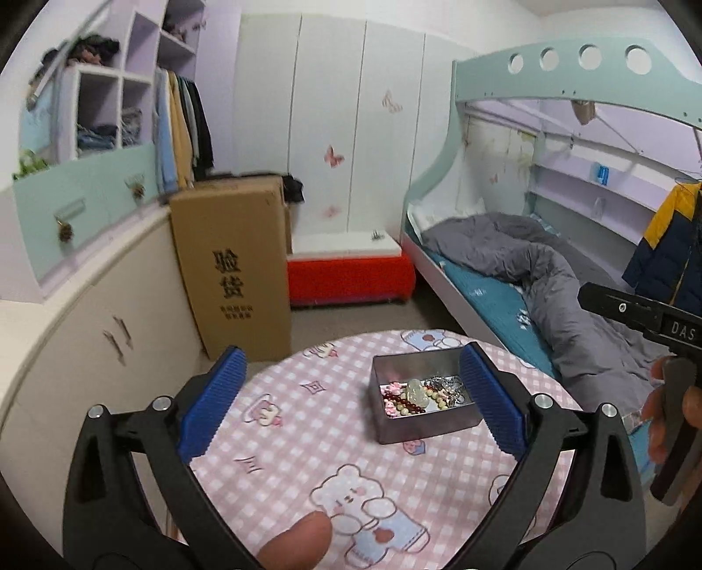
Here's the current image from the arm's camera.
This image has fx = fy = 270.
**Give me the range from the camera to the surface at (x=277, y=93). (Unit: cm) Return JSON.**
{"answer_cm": 128.9}

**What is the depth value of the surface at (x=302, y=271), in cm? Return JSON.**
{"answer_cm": 145.3}

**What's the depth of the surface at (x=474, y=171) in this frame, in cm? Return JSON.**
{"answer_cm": 174.6}

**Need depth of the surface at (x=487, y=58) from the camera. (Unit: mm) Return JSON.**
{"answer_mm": 1017}

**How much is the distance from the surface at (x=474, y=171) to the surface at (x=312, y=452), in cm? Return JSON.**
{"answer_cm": 198.9}

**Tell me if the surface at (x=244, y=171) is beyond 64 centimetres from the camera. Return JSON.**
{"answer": true}

